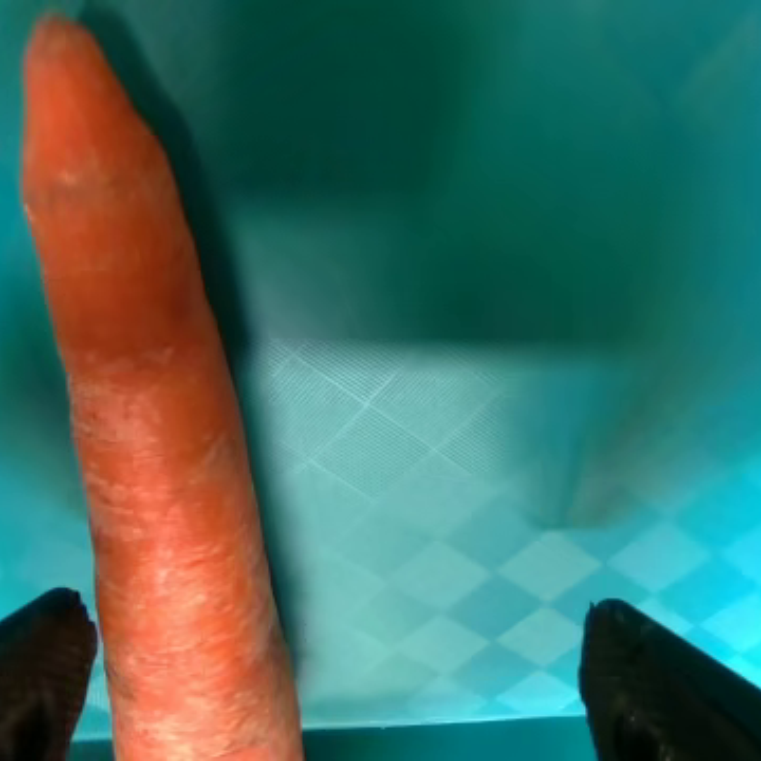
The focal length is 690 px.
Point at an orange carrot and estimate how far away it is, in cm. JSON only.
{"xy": [197, 658], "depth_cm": 8.9}
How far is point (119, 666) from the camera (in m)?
0.093
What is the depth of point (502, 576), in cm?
11.2
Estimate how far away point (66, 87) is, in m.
0.062
